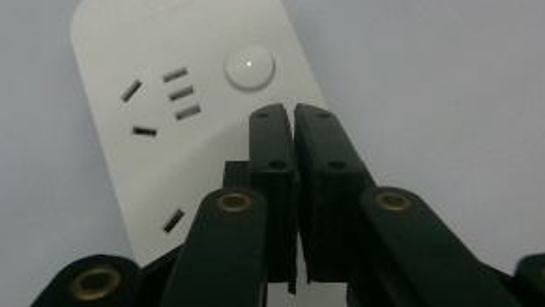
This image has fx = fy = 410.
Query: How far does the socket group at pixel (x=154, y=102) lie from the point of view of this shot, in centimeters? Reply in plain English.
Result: From where the picture was taken, the socket group at pixel (x=154, y=102) is about 12.8 cm away.
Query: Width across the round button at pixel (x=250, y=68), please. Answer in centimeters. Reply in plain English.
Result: Side to side, the width of the round button at pixel (x=250, y=68) is about 1.5 cm.
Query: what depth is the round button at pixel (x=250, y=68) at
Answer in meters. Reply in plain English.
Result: The range from the camera to the round button at pixel (x=250, y=68) is 0.126 m.
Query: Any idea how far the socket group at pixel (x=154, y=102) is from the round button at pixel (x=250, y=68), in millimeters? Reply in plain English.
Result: Between the socket group at pixel (x=154, y=102) and the round button at pixel (x=250, y=68), the distance is 32 mm.
